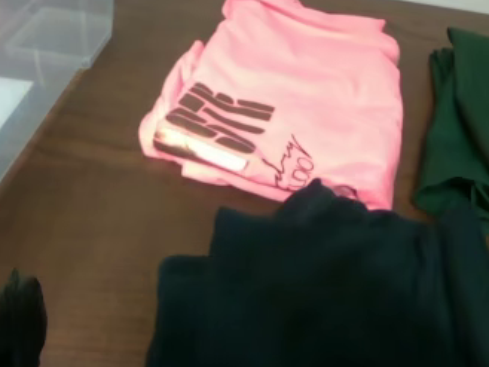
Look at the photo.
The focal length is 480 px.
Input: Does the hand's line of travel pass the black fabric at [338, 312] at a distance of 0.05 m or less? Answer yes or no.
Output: no
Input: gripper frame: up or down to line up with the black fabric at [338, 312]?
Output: down
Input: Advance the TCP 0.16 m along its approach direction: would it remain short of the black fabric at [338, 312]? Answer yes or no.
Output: no
